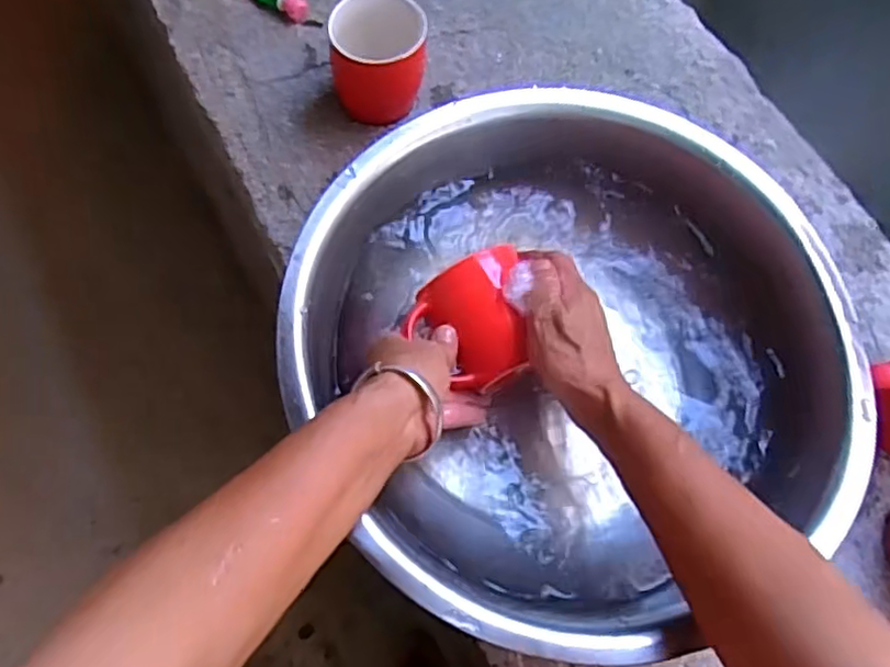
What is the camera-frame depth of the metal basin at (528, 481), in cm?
47.1
